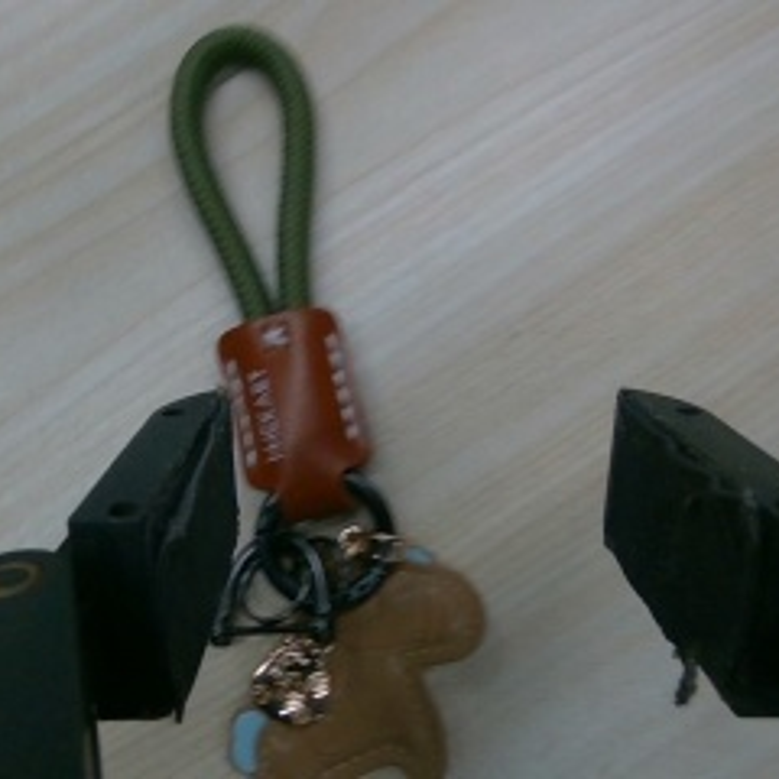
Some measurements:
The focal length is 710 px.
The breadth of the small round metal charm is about 15 mm.
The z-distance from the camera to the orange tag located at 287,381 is 138 mm.
